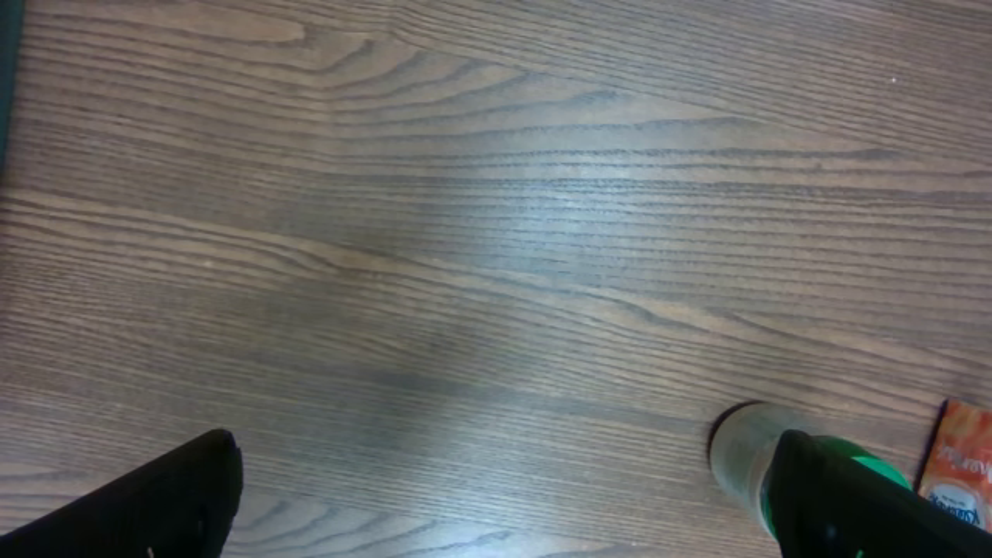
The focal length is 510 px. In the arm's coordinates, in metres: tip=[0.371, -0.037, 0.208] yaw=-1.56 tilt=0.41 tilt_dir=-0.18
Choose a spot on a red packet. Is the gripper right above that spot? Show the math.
Red packet: pixel (955, 482)
Spot straight below the gripper: (467, 315)
Gap right in the picture ≈ 0.306 m
Gap up in the picture ≈ -0.102 m
Picture right, in the arm's axes = (cos(yaw), sin(yaw)) = (cos(-1.56), sin(-1.56)) = (0.011, -1.000)
Picture up, in the arm's axes = (-sin(yaw), cos(yaw)) = (1.000, 0.011)
Move = gap right × picture right + gap up × picture up = 0.306 × (0.011, -1.000) + (-0.102) × (1.000, 0.011) = (-0.099, -0.307) m
Goal = tip + move = (0.371, -0.037) + (-0.099, -0.307) = (0.272, -0.344) m
Distance to move = √((-0.099)² + (-0.307)²) = 0.323 m
Lined up (within 0.02 m)? 0.323 ≥ 0.02, so no
